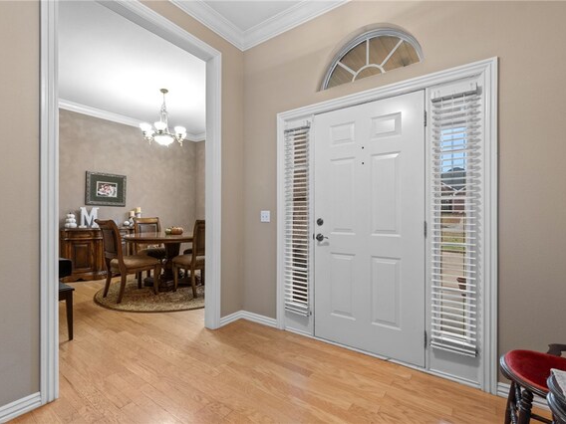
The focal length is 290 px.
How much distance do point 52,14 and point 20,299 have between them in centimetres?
164

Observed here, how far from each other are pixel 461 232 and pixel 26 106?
2.75m

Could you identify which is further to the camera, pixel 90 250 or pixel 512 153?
pixel 90 250

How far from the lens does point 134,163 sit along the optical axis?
5.82m

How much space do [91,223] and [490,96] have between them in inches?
222

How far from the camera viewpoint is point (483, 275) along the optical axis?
6.15 feet

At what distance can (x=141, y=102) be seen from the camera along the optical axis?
4.94 meters

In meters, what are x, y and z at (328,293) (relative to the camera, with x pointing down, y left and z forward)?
(0.72, -0.40, 2.60)

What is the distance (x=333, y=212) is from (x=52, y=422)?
7.30 feet

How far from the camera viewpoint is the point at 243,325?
2.94m

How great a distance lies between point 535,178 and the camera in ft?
5.70

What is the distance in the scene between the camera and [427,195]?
2.09 metres

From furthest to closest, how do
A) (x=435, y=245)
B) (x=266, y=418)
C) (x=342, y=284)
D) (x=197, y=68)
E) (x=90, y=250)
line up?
(x=90, y=250) > (x=197, y=68) > (x=342, y=284) > (x=435, y=245) > (x=266, y=418)

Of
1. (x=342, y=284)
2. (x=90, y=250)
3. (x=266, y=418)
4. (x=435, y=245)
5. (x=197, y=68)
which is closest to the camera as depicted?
(x=266, y=418)

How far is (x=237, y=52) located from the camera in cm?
312

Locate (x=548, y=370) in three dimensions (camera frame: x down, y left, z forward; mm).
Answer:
(683, -1141, 1262)

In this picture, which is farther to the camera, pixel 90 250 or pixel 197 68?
pixel 90 250

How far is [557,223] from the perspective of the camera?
1680 mm

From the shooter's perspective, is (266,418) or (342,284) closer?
(266,418)

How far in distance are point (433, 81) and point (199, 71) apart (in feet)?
9.85

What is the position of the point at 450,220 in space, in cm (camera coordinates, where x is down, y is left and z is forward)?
(6, -115, 201)

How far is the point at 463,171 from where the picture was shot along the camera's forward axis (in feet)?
6.41

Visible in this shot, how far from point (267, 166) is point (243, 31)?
1.43 meters
